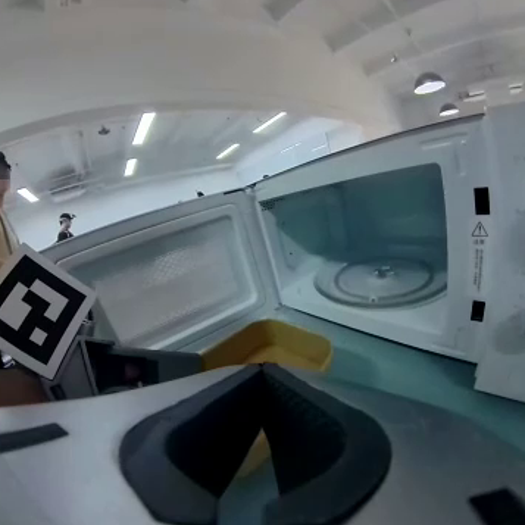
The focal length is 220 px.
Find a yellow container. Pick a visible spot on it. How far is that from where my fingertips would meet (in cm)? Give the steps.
Where the fingertips would meet: pixel (251, 359), depth ≈ 10.7 cm
Yellow container: pixel (283, 346), depth ≈ 26.9 cm
Forward = object depth - fingertip depth = 26.9 - 10.7 = 16.2 cm
Right of the fingertips ≈ 2.9 cm
Down from the fingertips ≈ 6.2 cm
Total distance = √(forward² + right² + down²) = √(16.2² + 2.9² + 6.2²) = 17.6 cm
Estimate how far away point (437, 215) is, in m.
0.37
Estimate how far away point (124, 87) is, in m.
1.52
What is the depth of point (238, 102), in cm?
227.9
